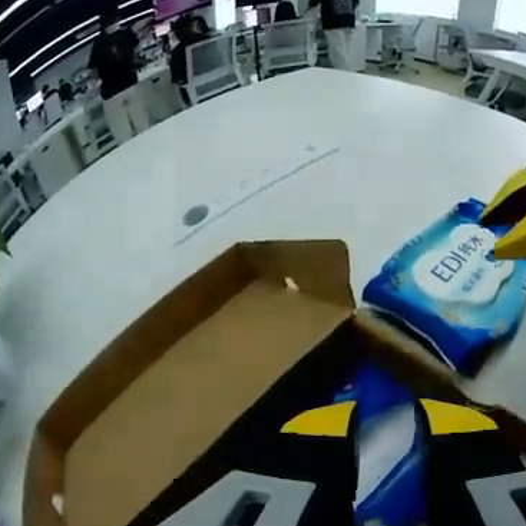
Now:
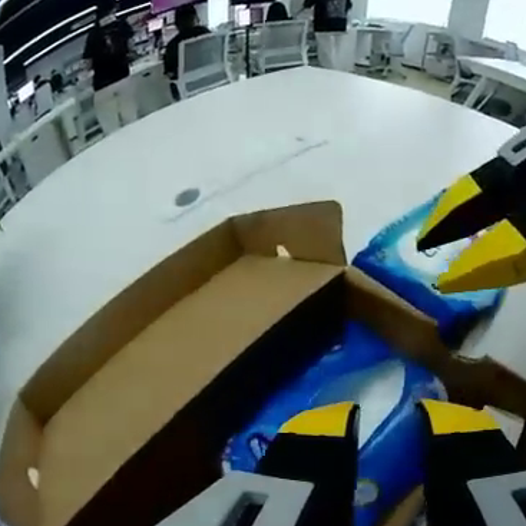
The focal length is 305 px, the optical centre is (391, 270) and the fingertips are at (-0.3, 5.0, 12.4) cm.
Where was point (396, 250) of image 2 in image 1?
[411, 274]
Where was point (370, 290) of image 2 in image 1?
[379, 333]
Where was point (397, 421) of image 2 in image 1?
[407, 469]
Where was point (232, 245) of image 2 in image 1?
[242, 270]
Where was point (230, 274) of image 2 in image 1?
[241, 301]
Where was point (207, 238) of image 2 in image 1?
[215, 266]
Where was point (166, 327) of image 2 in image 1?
[182, 355]
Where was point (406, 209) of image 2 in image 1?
[420, 228]
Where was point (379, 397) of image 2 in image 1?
[389, 445]
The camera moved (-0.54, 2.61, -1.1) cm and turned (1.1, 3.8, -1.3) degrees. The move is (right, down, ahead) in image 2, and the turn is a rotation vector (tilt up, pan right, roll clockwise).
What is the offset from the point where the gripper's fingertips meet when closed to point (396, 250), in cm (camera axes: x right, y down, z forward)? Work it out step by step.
Same point in image 1: (411, 274)
Lens distortion: small
Corrected for the turn = (411, 274) rotated by (-1.1, -3.8, 1.3) degrees = (391, 280)
Disparity in y = 280 - 250 = 30 px
Pixels from centre = 280 - 270 = 10 px
Depth = (focal length * move down - pixels from centre * move ahead) / disparity = (305 * 2.61 - 10 * (-1.1)) / 30 = (796.05 - (-11)) / 30 = 807.05 / 30 = 26.9 cm
Right of the camera = (x - centre x) * depth / focal length = (396 - 391) * 26.9 / 305 = 0.4 cm
Down from the camera = (y - centre y) * depth / focal length = (250 - 270) * 26.9 / 305 = -1.8 cm
Offset = (right, down, depth) - fingertips = (0.4, -1.8, 26.9) - (-0.3, 5.0, 12.4) = (0.7, -6.8, 14.5) cm
Between the fingers? no
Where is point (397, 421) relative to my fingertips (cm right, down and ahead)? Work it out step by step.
Same point in image 1: (407, 469)
Lens distortion: too large to triangulate
Estimated depth ≈ 13.8 cm
Right of the camera ≈ 0.3 cm
Down from the camera ≈ 7.5 cm
Offset = (right, down, depth) - fingertips = (0.3, 7.5, 13.8) - (-0.3, 5.0, 12.4) = (0.6, 2.5, 1.4) cm
Between the fingers? no
